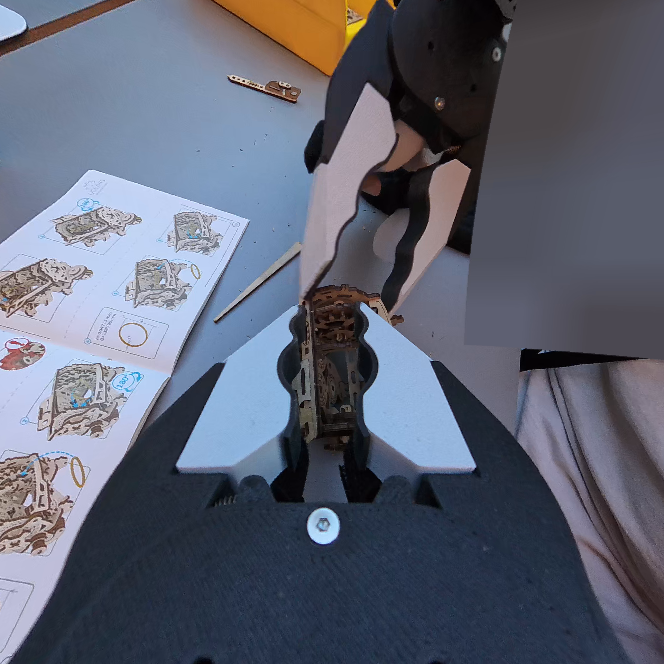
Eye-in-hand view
Prompt: Nearer to camera: point <282, 162>, or point <480, 359>?
Response: Going with point <480, 359>.

Prompt: What depth would a depth sensor at the camera report for point <439, 330>?
Response: Around 249 millimeters.

Prompt: Tell me by how much point <144, 386> is farther from the camera than point <315, 506>.
Response: Looks like 125 millimeters.

Prompt: Estimate the distance between the camera and point <287, 71>.
Response: Point <287, 71> sits about 367 millimeters away.

Prompt: distance camera point <205, 641>
Response: It's 38 millimeters away.

